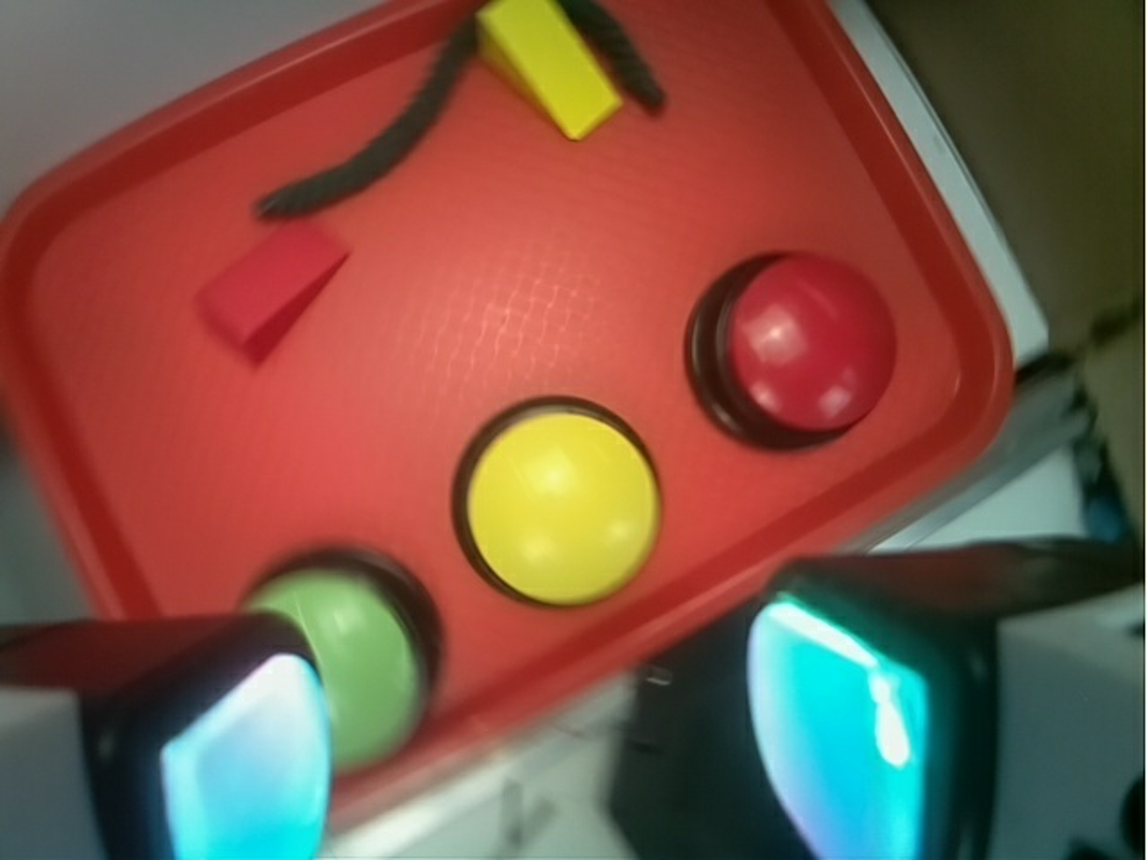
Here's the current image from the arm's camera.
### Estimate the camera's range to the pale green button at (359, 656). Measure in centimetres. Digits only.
20.9

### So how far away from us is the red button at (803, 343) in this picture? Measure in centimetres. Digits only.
23.4

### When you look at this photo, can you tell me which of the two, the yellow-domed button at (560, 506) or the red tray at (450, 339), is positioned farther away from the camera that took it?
red tray

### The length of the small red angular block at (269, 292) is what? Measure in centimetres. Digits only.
6.2

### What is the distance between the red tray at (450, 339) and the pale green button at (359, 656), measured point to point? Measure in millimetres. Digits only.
134

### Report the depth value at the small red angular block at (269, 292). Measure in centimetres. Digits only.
24.6

